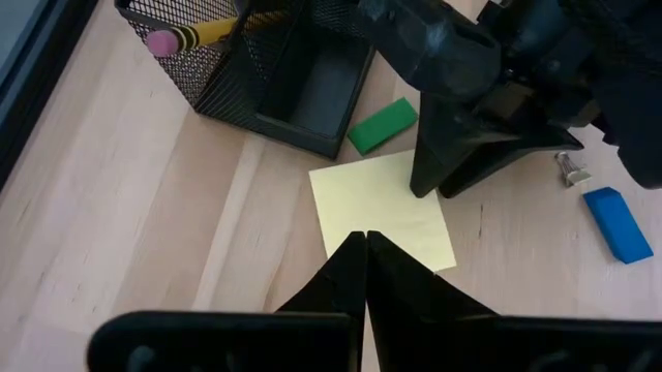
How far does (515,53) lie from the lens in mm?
146

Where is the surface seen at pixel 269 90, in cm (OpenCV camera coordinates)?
(-4.2, -6.4, 21.7)

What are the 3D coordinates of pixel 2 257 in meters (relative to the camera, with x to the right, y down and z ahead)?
(-0.209, 0.043, 0.209)

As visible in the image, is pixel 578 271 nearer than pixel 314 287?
No

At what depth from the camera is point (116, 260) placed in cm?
21.1

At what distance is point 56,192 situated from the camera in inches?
8.71

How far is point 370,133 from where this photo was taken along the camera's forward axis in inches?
9.18

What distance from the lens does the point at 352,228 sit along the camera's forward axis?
0.723ft

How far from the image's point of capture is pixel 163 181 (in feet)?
0.740

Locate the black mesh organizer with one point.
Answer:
(270, 62)

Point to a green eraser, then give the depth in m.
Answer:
[382, 124], 0.235 m

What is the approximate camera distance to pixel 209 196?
0.734 feet

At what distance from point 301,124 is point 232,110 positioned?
47 mm

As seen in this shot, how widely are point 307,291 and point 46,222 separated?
23.6cm

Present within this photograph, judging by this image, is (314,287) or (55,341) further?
(55,341)

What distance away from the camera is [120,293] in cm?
20.6

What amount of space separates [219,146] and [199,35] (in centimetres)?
8.5

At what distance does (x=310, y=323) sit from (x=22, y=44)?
1.017 ft

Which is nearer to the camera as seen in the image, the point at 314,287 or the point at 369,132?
the point at 314,287
